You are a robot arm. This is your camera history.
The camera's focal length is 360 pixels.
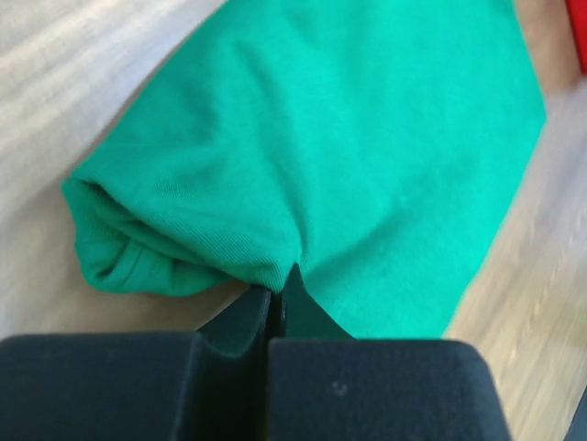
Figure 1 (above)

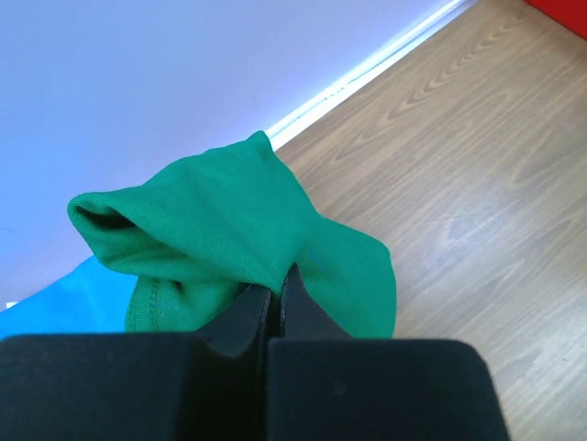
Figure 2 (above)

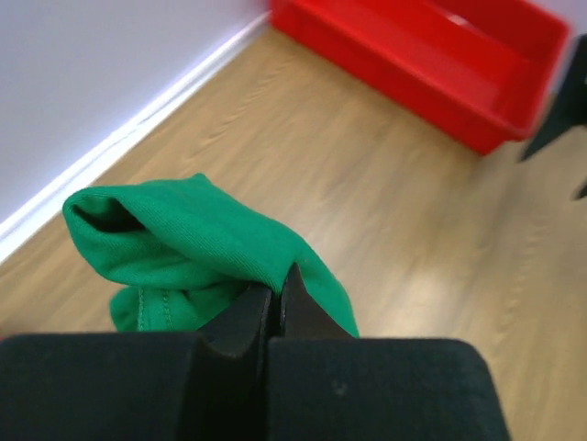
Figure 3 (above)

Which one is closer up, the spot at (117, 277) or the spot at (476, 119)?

The spot at (117, 277)

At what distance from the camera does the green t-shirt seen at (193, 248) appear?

0.116 m

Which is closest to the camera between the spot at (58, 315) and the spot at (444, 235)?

The spot at (58, 315)

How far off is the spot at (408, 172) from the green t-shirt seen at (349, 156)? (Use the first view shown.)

0.047 m

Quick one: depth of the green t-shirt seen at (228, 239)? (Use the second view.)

0.121 m

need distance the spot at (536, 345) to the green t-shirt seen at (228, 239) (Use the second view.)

0.408 m

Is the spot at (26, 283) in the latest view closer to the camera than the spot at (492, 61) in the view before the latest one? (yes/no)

Yes

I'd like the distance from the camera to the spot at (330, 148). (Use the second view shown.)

0.489 m

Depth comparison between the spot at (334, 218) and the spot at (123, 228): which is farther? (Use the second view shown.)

The spot at (334, 218)

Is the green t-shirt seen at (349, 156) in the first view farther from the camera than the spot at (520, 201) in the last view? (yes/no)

No

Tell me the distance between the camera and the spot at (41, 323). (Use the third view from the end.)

0.118 m

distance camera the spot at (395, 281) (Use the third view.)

0.449 m

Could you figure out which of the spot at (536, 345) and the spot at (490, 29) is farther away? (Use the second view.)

The spot at (490, 29)

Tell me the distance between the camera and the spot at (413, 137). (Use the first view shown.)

0.202 m

